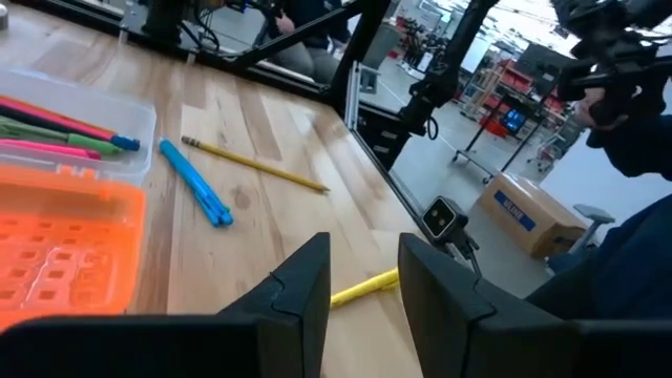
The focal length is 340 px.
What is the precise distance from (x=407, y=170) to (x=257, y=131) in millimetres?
2696

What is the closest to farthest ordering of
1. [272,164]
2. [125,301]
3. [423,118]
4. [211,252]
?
[125,301] → [211,252] → [272,164] → [423,118]

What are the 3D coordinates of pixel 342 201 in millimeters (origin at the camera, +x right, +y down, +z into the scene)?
(6, 12, 460)

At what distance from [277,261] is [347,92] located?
1.834 feet

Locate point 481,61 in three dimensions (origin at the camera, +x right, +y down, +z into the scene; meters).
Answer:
(1.683, -1.540, 3.980)

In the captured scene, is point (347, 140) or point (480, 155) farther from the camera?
point (480, 155)

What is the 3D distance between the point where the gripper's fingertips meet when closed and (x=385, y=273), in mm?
257

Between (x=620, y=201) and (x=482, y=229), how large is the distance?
1090mm

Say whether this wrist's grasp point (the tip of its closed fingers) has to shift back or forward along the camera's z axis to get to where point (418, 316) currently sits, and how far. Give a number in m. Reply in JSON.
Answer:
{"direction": "back", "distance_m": 0.024}

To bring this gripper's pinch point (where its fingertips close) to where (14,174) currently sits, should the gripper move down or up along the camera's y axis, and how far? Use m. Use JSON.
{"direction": "up", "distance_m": 0.031}

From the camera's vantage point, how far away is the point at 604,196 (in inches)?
110.01

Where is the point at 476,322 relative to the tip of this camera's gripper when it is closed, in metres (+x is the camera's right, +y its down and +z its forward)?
(0.013, 0.003, -0.052)

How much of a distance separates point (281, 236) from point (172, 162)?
5.62 inches

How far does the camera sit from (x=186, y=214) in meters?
0.313

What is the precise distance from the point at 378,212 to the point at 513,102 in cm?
383.1

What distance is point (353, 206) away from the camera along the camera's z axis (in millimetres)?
462

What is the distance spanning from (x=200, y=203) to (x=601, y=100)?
49.0cm

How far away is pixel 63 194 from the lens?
25.4cm

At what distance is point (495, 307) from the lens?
61 millimetres

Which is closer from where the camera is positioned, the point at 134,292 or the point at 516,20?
the point at 134,292

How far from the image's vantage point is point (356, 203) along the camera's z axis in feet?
1.552

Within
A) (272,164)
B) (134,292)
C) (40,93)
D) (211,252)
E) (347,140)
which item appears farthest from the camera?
(347,140)

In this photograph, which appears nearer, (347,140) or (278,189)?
(278,189)

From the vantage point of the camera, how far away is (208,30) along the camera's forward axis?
694 mm

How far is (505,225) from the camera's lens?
2.948m

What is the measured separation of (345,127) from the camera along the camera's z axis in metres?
0.728

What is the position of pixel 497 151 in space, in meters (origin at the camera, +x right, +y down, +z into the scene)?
(1.777, -0.453, 3.793)
